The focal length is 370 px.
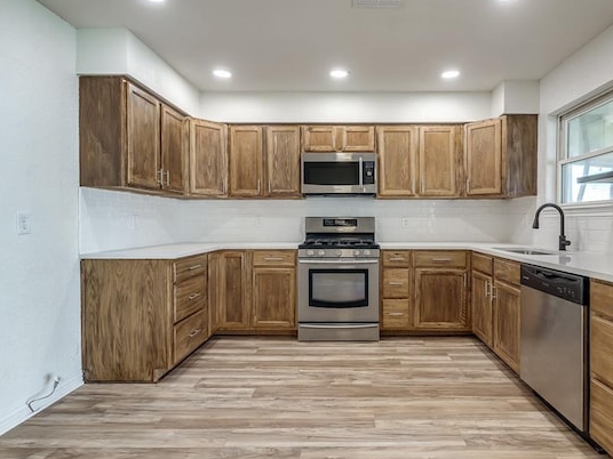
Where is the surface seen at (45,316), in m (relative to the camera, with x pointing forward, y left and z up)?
(2.42, 1.64, -0.55)

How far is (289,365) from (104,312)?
1.42 meters

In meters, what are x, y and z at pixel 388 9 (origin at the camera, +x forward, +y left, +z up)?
(2.28, -0.52, 1.40)

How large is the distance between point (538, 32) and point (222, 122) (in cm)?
296

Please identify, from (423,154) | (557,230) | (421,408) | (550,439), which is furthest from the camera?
(423,154)

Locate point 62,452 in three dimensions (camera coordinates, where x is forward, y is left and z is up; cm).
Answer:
(193, 122, -112)

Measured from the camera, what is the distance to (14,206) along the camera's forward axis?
7.21 feet

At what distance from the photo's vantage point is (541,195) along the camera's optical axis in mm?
3406

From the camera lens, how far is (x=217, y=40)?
2.79 meters

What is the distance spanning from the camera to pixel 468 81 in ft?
11.5

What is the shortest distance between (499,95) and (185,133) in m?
3.15

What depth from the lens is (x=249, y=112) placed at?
3971mm

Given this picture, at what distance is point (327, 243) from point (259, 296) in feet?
2.82

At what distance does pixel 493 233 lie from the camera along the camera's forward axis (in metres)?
4.04

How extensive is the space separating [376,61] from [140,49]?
6.13 feet

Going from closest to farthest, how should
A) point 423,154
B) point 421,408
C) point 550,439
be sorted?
point 550,439 → point 421,408 → point 423,154

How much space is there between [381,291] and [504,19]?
2.44 m

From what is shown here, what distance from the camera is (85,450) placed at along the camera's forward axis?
1936 millimetres

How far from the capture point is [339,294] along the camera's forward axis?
3.58m

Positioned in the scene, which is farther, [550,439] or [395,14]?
[395,14]

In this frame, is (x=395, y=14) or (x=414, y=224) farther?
(x=414, y=224)

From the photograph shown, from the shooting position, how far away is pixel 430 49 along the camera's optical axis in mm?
2825

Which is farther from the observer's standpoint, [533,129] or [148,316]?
[533,129]
